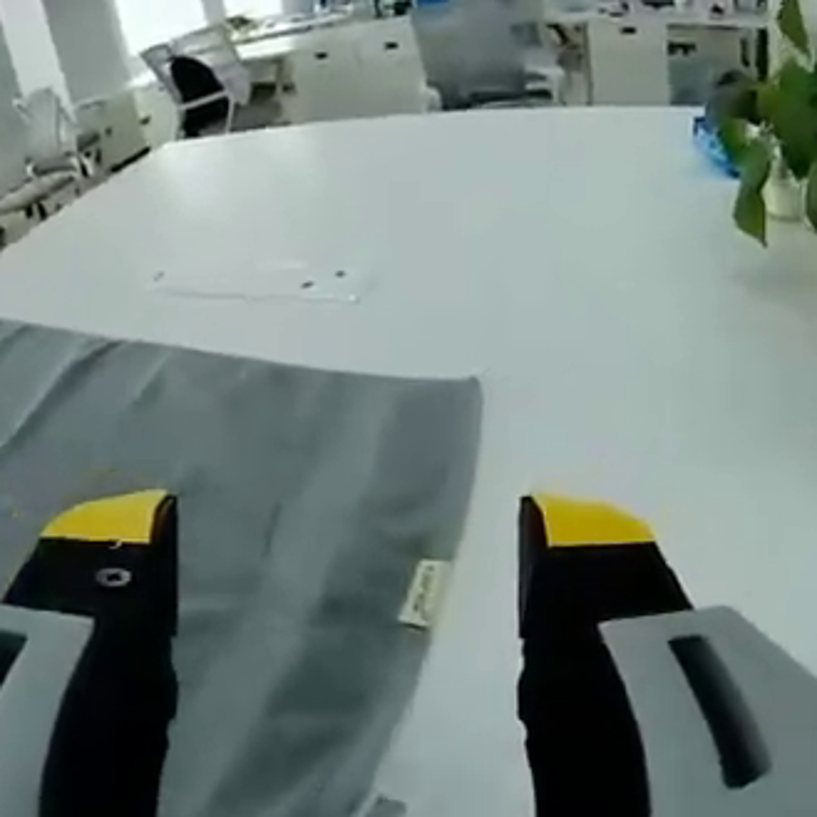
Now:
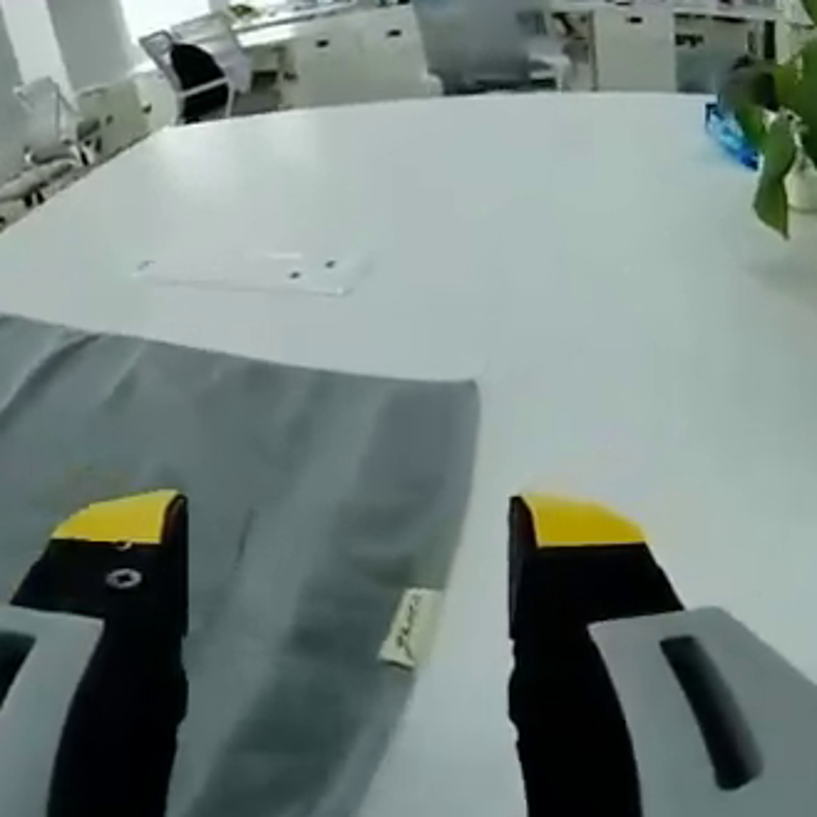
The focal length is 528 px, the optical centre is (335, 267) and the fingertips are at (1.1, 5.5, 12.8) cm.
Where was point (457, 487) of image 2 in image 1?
[462, 474]
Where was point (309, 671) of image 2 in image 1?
[335, 639]
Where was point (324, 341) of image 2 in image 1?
[338, 345]
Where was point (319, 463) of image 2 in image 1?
[334, 458]
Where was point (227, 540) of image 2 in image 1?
[253, 532]
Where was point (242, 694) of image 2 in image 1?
[271, 667]
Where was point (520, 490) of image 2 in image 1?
[529, 491]
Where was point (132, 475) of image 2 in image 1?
[162, 475]
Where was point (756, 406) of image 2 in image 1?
[736, 401]
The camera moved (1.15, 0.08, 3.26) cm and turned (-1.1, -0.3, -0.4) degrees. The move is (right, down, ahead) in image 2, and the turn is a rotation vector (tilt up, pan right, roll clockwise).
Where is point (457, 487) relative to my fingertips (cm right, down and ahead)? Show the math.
Match in image 1: (462, 474)
Lens distortion: significant, but it mostly cancels in the depth
Without the rotation = (462, 474) rotated by (1.1, 0.3, 0.4) degrees = (463, 464)
Disparity in y = 464 - 487 = -23 px
Pixels from centre = 464 - 267 = 197 px
Depth = (focal length × move down - pixels from centre × move ahead) / disparity = (528 × 0.08 - 197 × 3.26) / (-23) = (42.24 - 642.22) / (-23) = -599.98 / (-23) = 26.1 cm
Right of the camera ≈ 6.6 cm
Down from the camera ≈ 11.8 cm
Offset = (right, down, depth) - fingertips = (6.6, 11.8, 26.1) - (1.1, 5.5, 12.8) = (5.5, 6.3, 13.3) cm
If I closed now, would that point be between the fingertips? no
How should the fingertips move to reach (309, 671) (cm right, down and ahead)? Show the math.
Match in image 1: (335, 639)
Lens distortion: too large to triangulate
Depth by eye ≈ 18.0 cm
Right of the camera ≈ -1.2 cm
Down from the camera ≈ 17.6 cm
Offset = (right, down, depth) - fingertips = (-1.2, 17.6, 18.0) - (1.1, 5.5, 12.8) = (-2.3, 12.1, 5.2) cm
If I closed now, would that point be between the fingertips? no
